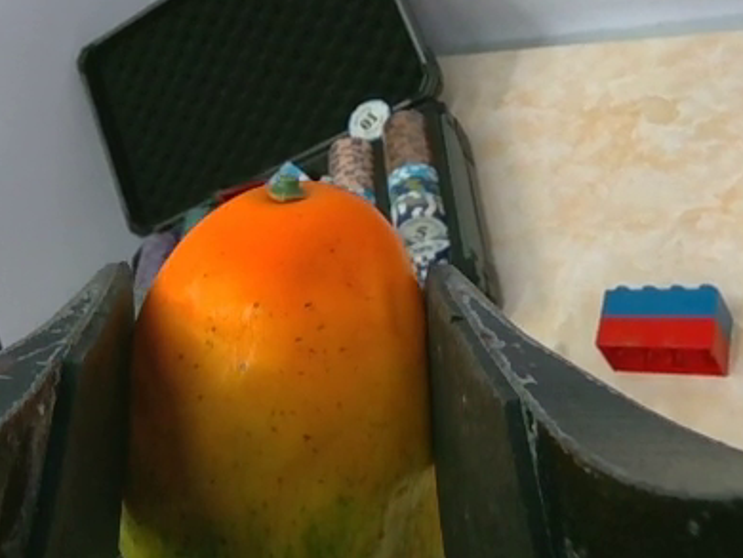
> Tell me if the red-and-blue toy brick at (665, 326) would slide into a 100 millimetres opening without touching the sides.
Yep
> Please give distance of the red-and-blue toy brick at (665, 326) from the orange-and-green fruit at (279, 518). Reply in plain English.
The Euclidean distance from the red-and-blue toy brick at (665, 326) to the orange-and-green fruit at (279, 518) measures 400 millimetres.
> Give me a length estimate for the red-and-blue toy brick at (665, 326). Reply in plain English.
The overall length of the red-and-blue toy brick at (665, 326) works out to 69 millimetres.
